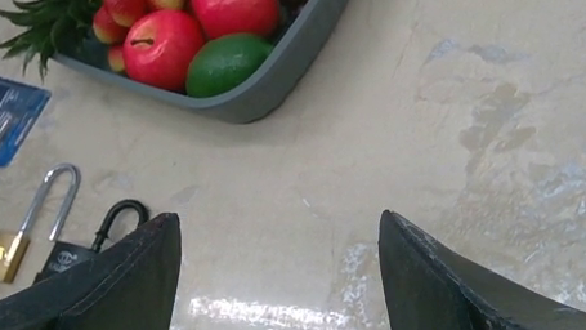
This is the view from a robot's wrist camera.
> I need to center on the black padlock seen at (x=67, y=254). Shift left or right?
Left
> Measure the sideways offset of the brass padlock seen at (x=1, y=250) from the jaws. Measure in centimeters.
27.1 cm to the left
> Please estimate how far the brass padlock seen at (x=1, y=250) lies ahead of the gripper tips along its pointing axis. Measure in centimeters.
16.5 cm
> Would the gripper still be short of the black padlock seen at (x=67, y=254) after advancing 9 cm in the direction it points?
Yes
